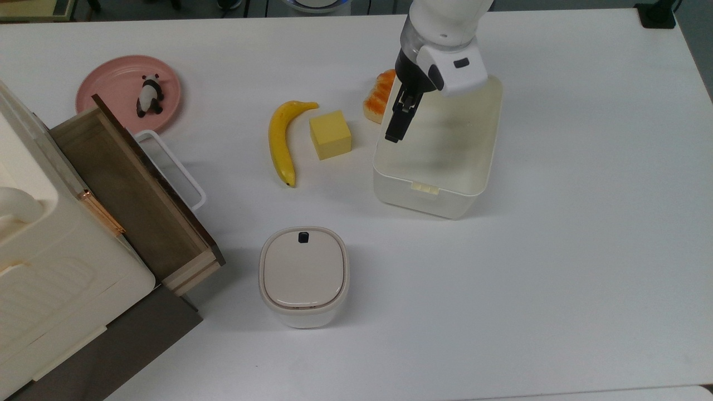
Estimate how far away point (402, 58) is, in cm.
67.1
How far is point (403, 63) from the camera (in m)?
0.676
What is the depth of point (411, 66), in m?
0.662
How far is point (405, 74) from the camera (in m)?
0.681
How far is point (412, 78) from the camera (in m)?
0.678
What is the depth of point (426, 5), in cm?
57.6
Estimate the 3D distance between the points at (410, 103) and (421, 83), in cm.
4.3
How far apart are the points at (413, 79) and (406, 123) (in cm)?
6.4
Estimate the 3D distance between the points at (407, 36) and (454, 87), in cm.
9.0
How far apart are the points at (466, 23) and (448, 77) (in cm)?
6.6
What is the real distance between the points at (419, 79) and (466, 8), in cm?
13.9
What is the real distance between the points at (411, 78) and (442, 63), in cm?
7.5
